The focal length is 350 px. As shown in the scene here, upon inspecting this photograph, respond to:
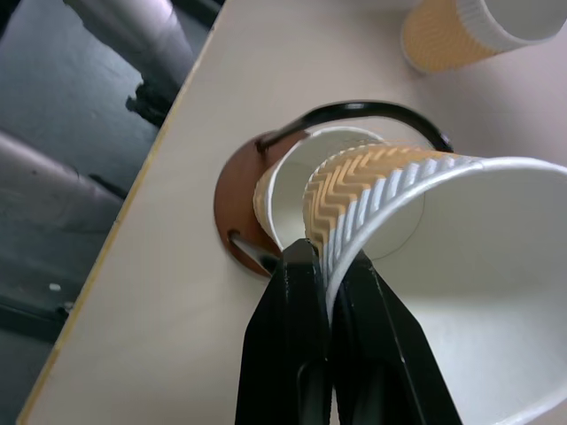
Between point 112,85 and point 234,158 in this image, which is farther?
point 112,85

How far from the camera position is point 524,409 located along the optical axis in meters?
0.085

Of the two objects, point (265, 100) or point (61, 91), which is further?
point (61, 91)

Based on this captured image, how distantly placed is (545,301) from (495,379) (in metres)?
0.025

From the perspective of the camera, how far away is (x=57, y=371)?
21.9cm

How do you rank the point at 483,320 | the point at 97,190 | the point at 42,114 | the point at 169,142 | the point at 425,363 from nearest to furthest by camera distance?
the point at 425,363
the point at 483,320
the point at 169,142
the point at 97,190
the point at 42,114

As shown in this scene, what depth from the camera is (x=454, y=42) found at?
9.06 inches

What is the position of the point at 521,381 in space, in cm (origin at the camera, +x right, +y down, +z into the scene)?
(6.2, 4.3, 8.9)

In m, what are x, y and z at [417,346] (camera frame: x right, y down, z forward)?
(0.024, 0.023, 0.060)

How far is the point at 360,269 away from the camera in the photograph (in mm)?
71

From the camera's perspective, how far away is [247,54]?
0.807 ft

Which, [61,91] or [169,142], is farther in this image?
[61,91]

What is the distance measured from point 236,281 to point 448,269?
0.158 m

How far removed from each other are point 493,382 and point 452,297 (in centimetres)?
2.7

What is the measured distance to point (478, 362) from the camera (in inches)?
3.78

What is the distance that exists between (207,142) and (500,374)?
0.203m

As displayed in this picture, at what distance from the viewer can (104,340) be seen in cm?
22.4

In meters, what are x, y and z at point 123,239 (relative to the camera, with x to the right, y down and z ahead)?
(-0.100, 0.017, 0.226)

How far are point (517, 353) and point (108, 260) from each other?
21.8 centimetres

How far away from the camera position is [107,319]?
225 mm

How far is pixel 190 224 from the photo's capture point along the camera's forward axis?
0.773 ft

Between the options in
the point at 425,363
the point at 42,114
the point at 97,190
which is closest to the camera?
the point at 425,363

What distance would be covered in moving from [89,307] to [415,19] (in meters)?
0.305
